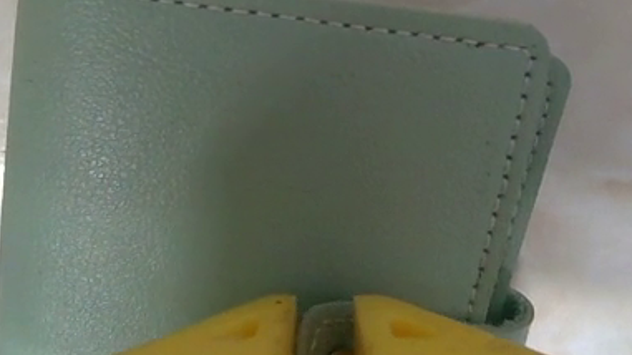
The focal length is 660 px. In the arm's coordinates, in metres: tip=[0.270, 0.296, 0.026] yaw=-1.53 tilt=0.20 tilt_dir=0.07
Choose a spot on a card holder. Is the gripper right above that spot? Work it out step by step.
Card holder: pixel (272, 156)
Where the gripper would land: (326, 326)
Offset right in the picture ≈ -0.007 m
Offset up in the picture ≈ 0.025 m
Picture right, in the arm's axes = (cos(yaw), sin(yaw)) = (cos(-1.53), sin(-1.53)) = (0.041, -0.999)
Picture up, in the arm's axes = (-sin(yaw), cos(yaw)) = (0.999, 0.041)
Move = offset right × picture right + offset up × picture up = -0.007 × (0.041, -0.999) + 0.025 × (0.999, 0.041) = (0.025, 0.008) m
Target = tip + move = (0.270, 0.296) + (0.025, 0.008) = (0.295, 0.304) m
Distance to move = √(0.025² + 0.008²) = 0.026 m
Lined up (within 0.02 m)? 0.026 ≥ 0.02, so no
